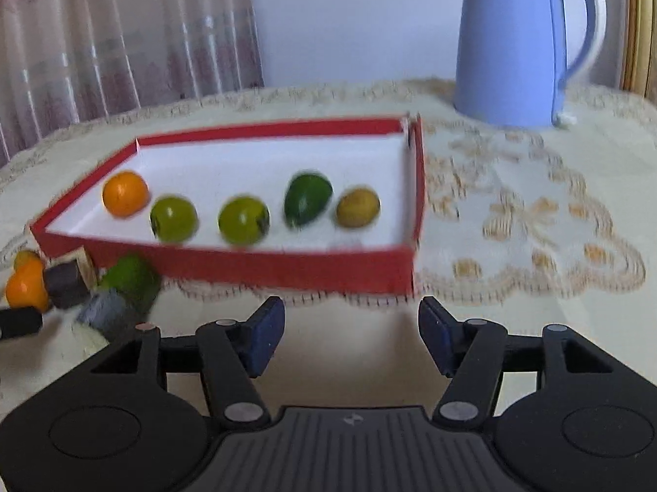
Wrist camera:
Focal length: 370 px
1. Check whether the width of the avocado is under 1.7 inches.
yep
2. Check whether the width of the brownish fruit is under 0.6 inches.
nope
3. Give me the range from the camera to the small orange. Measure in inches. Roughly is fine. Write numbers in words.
eleven inches
